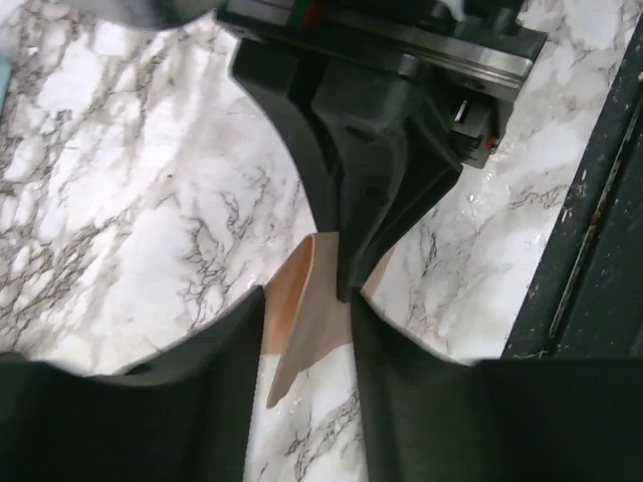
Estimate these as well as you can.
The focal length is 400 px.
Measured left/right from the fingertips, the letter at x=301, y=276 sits 0.2 centimetres left.
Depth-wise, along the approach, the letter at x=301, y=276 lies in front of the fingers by 0.9 centimetres.
